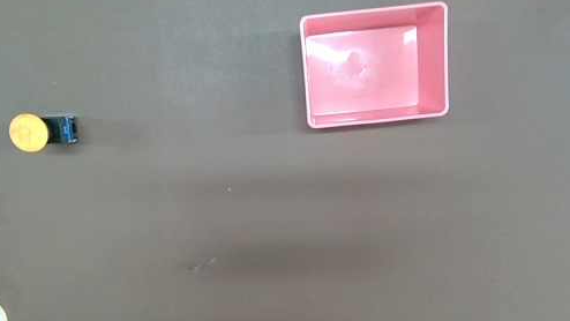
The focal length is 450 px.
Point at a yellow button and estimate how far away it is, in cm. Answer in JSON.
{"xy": [29, 131], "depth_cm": 45.1}
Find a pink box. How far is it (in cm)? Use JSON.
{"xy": [375, 61], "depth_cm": 50.7}
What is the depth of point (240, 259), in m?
0.565
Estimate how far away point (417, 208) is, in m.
0.550
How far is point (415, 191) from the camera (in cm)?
54.4
